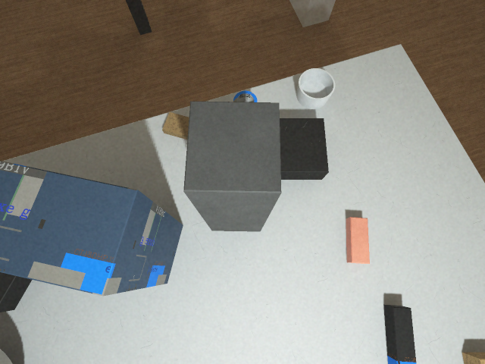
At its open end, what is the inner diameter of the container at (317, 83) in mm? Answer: ~44 millimeters
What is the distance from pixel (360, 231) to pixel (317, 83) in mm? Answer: ~212 millimeters
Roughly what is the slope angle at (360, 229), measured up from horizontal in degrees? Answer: ~0°
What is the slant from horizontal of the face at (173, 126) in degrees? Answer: ~0°
